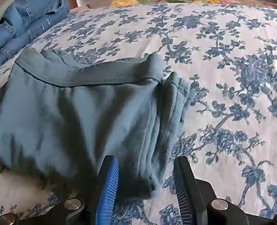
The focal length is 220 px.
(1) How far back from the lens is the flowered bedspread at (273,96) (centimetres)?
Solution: 20.9 centimetres
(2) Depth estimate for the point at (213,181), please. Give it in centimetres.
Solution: 15.9 centimetres
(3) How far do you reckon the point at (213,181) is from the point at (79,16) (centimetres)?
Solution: 49.3 centimetres
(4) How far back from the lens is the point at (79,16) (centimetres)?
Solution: 50.6 centimetres
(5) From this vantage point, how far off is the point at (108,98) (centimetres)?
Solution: 21.2 centimetres
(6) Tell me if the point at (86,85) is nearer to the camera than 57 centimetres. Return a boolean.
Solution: True
